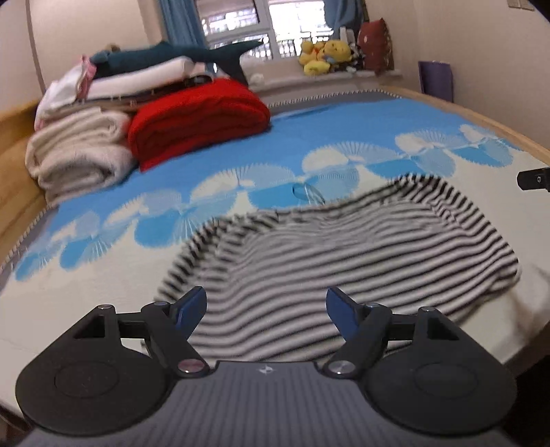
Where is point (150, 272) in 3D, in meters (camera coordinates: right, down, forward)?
(-0.228, 0.080, 0.442)

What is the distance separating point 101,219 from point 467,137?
3.989ft

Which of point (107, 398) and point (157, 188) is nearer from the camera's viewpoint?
point (107, 398)

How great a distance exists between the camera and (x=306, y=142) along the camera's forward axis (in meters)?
0.78

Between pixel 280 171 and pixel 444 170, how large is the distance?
42.6 centimetres

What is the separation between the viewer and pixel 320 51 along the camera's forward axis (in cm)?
127.5

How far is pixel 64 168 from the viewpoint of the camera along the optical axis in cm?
81.4

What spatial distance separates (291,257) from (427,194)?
0.27 meters

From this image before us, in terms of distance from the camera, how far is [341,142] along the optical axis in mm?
732

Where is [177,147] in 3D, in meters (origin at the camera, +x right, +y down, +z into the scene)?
(-0.364, -0.324, 0.917)

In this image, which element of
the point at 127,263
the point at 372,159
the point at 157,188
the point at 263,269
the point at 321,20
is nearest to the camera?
the point at 263,269

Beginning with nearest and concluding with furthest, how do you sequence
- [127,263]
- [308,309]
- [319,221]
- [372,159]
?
[308,309], [319,221], [127,263], [372,159]

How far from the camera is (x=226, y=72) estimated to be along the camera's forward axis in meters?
0.97

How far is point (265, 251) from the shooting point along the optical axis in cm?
33.6

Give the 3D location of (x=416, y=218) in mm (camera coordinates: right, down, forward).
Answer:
(213, -16, 326)

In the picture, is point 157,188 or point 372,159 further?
point 157,188

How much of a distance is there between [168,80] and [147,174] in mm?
392

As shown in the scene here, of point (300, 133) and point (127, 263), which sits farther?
point (300, 133)

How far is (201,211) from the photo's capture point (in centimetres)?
57.7

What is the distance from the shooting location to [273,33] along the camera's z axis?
174.3cm

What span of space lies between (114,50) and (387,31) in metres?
1.57

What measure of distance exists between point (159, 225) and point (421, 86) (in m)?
1.52

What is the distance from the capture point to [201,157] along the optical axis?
877mm
